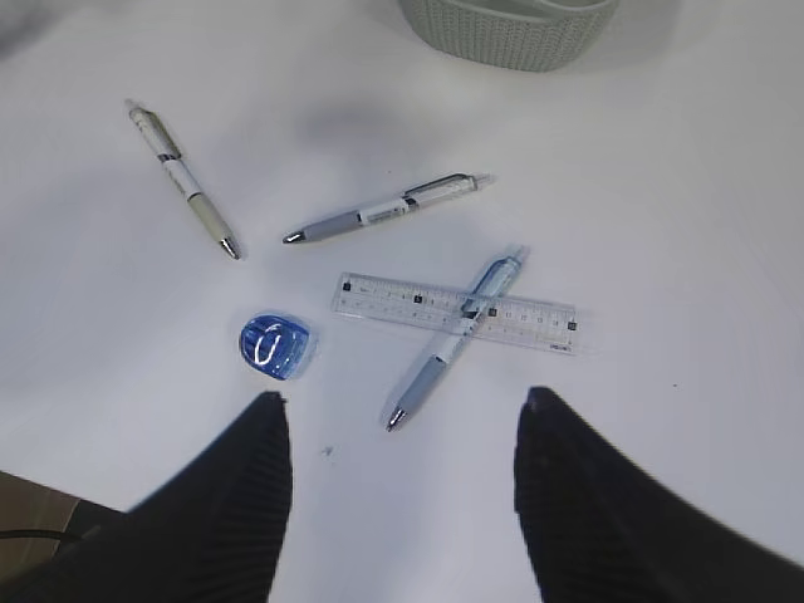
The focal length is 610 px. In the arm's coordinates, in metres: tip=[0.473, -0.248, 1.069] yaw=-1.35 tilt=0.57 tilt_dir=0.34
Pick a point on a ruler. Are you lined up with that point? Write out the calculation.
Ruler: pixel (543, 325)
Where the gripper would land: (423, 378)
Gap right in the image ~ 0.078 m
Gap up in the image ~ 0.033 m
Image right, in the arm's axes = (cos(yaw), sin(yaw)) = (cos(-1.35), sin(-1.35)) = (0.219, -0.976)
Image up, in the arm's axes = (-sin(yaw), cos(yaw)) = (0.976, 0.219)
Move = gap right * image right + gap up * image up = 0.078 * (0.219, -0.976) + 0.033 * (0.976, 0.219) = (0.049, -0.069) m
Target = tip + move = (0.473, -0.248) + (0.049, -0.069) = (0.522, -0.317) m
Length of the move = sqrt(0.049**2 + (-0.069)**2) = 0.085 m
Lined up (within 0.02 m)? 0.085 >= 0.02, so no
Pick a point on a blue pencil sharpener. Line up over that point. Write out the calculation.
Blue pencil sharpener: pixel (278, 346)
Where the gripper would land: (423, 378)
Gap right in the image ~ -0.091 m
Gap up in the image ~ 0.022 m
Image right, in the arm's axes = (cos(yaw), sin(yaw)) = (cos(-1.35), sin(-1.35)) = (0.219, -0.976)
Image up, in the arm's axes = (-sin(yaw), cos(yaw)) = (0.976, 0.219)
Move = gap right * image right + gap up * image up = -0.091 * (0.219, -0.976) + 0.022 * (0.976, 0.219) = (0.002, 0.094) m
Target = tip + move = (0.473, -0.248) + (0.002, 0.094) = (0.475, -0.154) m
Length of the move = sqrt(0.002**2 + 0.094**2) = 0.094 m
Lined up before the move (within 0.02 m)? 0.094 >= 0.02, so no
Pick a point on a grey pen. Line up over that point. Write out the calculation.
Grey pen: pixel (146, 119)
Where the gripper would land: (423, 378)
Gap right in the image ~ -0.195 m
Gap up in the image ~ 0.184 m
Image right, in the arm's axes = (cos(yaw), sin(yaw)) = (cos(-1.35), sin(-1.35)) = (0.219, -0.976)
Image up, in the arm's axes = (-sin(yaw), cos(yaw)) = (0.976, 0.219)
Move = gap right * image right + gap up * image up = -0.195 * (0.219, -0.976) + 0.184 * (0.976, 0.219) = (0.137, 0.231) m
Target = tip + move = (0.473, -0.248) + (0.137, 0.231) = (0.610, -0.017) m
Length of the move = sqrt(0.137**2 + 0.231**2) = 0.269 m
Lined up before the move (within 0.02 m)? 0.269 >= 0.02, so no
